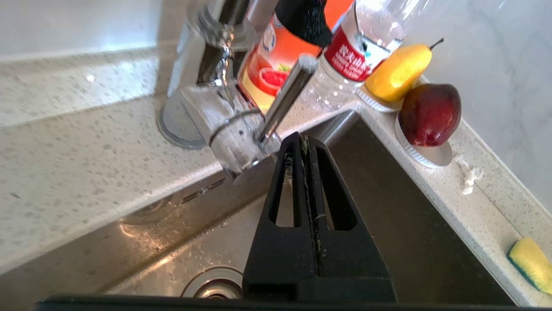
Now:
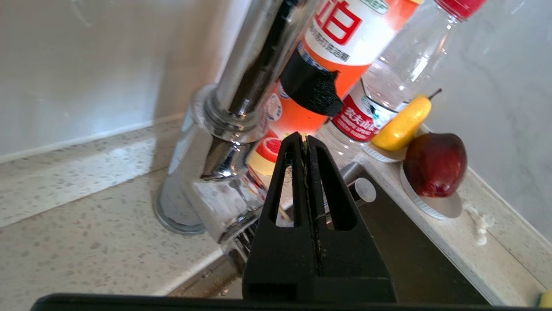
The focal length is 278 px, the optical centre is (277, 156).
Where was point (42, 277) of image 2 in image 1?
[63, 164]
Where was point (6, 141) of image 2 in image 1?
[29, 43]
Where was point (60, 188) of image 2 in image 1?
[75, 93]
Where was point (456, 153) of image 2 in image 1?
[450, 104]
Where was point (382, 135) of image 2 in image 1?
[379, 83]
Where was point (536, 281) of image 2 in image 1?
[515, 230]
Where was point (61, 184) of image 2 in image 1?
[76, 88]
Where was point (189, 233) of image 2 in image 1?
[188, 147]
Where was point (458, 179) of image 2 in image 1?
[450, 128]
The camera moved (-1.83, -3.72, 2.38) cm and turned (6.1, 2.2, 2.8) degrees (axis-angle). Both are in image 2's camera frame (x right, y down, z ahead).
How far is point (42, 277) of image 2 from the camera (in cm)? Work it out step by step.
Match in image 1: (63, 164)
Lens distortion: small
Without the rotation = (63, 164) rotated by (-6.1, -2.2, -2.8) degrees = (44, 206)
Shift in y = 206 - 277 = -71 px
Pixels from centre = 206 - 156 = 50 px
Depth = (focal length * move down - pixels from centre * move ahead) / shift = (278 * (-3.72) - 50 * 2.38) / (-71) = (-1034.16 - 119) / (-71) = -1153.16 / (-71) = 16.2 cm
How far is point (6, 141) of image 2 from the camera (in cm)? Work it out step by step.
Match in image 1: (29, 43)
Lens distortion: small
Without the rotation = (29, 43) rotated by (-6.1, -2.2, -2.8) degrees = (14, 85)
Shift in y = 85 - 141 = -56 px
Pixels from centre = 85 - 156 = -71 px
Depth = (focal length * move down - pixels from centre * move ahead) / shift = (278 * (-3.72) - (-71) * 2.38) / (-56) = (-1034.16 - (-168.98)) / (-56) = -865.18 / (-56) = 15.4 cm
